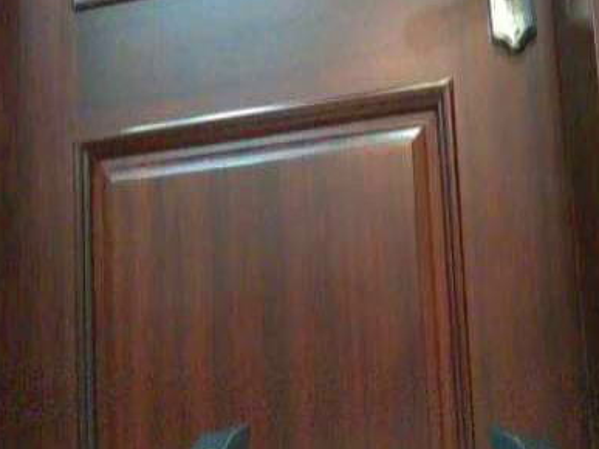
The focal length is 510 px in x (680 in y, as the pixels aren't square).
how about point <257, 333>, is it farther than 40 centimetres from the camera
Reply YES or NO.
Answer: YES
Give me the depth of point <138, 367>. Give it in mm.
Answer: 608 millimetres
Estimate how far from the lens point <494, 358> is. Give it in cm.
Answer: 51.6 centimetres
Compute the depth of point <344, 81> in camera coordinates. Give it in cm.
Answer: 59.5 centimetres
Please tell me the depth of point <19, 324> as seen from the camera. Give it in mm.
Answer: 648 millimetres
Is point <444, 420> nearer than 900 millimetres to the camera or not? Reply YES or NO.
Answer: YES
